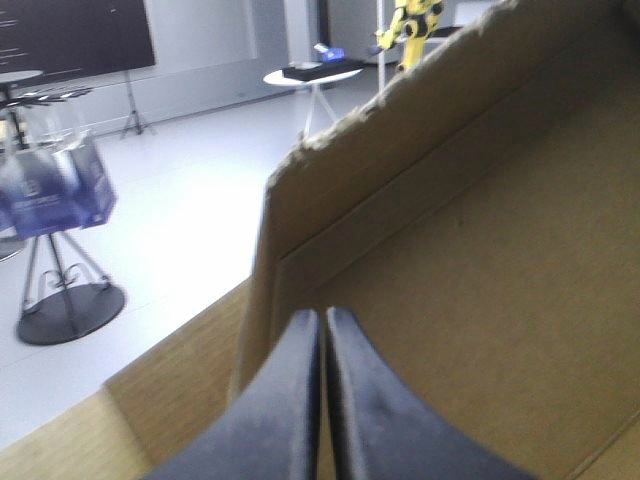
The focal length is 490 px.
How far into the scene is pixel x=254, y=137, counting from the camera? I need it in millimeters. approx. 5016 mm
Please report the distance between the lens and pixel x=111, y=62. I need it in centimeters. approx. 483.1 cm
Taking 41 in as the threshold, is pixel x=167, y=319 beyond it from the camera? yep
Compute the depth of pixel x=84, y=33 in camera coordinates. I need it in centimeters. approx. 462.1 cm
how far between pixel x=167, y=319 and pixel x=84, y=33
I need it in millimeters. approx. 3483 mm
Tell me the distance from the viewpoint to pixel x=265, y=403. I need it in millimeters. approx. 78 mm
